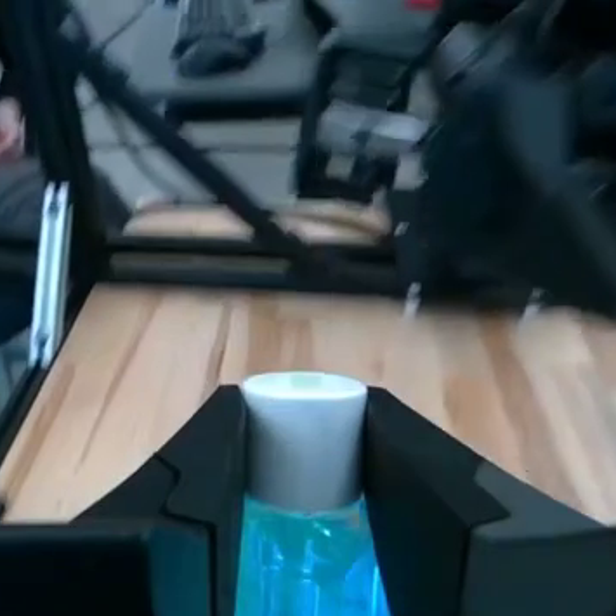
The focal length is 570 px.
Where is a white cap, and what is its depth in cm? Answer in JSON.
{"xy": [304, 432], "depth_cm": 8.9}
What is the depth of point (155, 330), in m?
0.51
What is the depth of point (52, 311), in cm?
48.4
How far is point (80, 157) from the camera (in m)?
0.48
